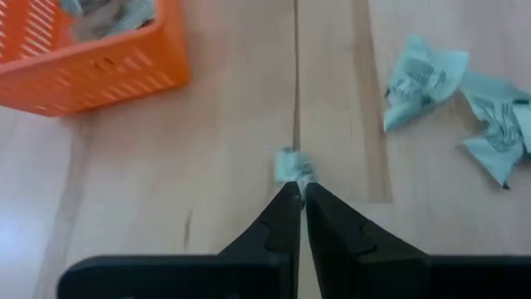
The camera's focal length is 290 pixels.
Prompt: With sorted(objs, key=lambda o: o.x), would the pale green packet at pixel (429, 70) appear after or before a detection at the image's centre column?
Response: after

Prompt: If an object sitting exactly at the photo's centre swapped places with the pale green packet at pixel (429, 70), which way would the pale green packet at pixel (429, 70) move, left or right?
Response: left

